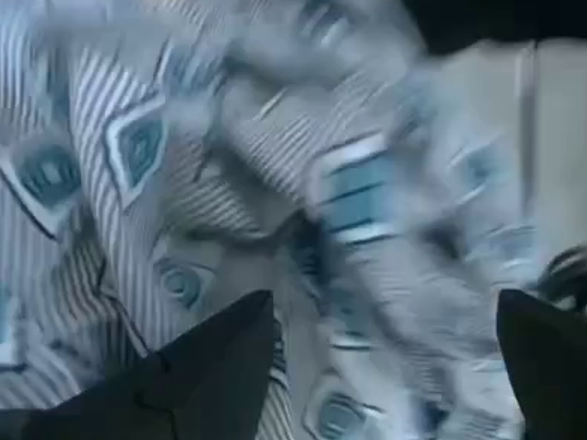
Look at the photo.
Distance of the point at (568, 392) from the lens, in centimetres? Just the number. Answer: 7.4
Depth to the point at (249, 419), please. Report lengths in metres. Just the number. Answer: 0.088
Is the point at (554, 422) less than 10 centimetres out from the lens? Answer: Yes.
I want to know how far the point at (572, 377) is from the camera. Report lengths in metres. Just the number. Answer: 0.072
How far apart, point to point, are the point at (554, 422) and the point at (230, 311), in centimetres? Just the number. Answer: 6.1
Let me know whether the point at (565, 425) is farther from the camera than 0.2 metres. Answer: No.
